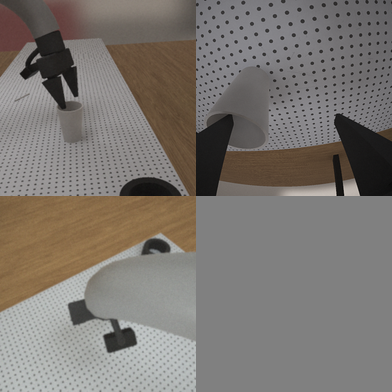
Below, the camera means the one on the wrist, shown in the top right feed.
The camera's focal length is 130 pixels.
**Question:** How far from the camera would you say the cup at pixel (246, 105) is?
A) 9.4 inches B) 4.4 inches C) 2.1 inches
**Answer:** B)

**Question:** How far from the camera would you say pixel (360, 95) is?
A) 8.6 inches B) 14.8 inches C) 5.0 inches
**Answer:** A)

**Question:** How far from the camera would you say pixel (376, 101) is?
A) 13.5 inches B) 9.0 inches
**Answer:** B)

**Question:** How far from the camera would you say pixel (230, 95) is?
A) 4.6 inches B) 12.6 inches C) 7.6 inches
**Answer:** A)

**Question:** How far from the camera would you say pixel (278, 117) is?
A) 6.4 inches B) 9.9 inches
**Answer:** B)

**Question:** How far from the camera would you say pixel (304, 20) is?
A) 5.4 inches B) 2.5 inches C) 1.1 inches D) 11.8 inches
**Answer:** A)

